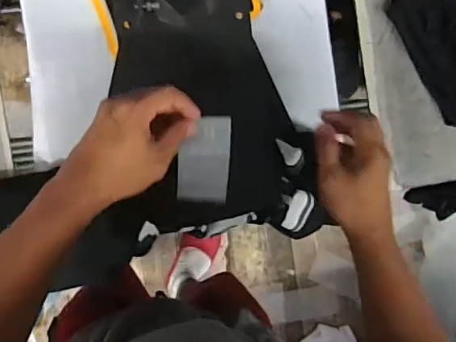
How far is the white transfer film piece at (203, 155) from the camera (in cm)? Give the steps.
Edge pixels: (205, 116), (201, 202)
Physical span ≈ 8.8 cm
Span in the image = √((205 − 201)² + (202 − 116)²) = 86 px
Focal length ≈ 460 px
Distance = focal length × physical span ÷ span in the image = 460 × 8.8 ÷ 86 = 47.1 cm
